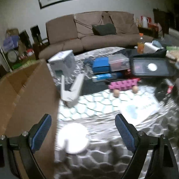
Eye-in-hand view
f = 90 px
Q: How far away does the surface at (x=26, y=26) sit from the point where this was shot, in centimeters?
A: 119.8
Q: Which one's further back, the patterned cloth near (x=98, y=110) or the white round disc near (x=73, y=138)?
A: patterned cloth
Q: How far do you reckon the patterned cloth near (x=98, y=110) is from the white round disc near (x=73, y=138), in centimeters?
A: 11.2
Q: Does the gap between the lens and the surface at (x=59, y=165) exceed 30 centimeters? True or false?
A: False
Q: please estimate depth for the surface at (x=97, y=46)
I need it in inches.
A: 41.7
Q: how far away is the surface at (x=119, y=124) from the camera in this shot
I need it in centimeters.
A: 10.0
